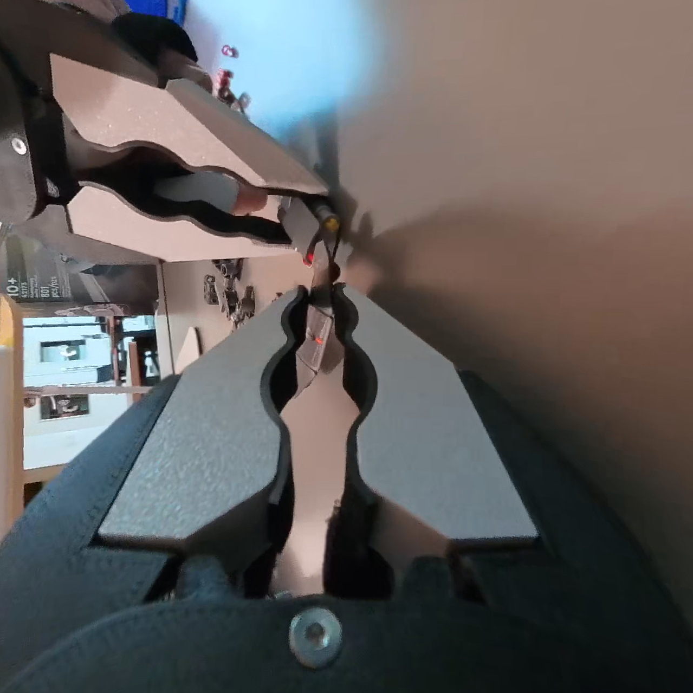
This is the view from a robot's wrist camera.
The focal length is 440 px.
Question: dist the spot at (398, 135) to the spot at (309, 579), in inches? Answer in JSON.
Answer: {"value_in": 7.6}

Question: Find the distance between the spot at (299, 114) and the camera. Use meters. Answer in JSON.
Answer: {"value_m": 0.186}

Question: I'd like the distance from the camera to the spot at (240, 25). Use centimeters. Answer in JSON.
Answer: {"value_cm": 25.0}

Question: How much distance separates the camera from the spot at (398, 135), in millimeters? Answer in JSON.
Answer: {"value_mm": 129}

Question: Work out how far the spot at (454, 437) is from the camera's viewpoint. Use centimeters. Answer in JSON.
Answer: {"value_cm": 8.1}

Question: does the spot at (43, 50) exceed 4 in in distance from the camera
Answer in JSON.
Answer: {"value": true}

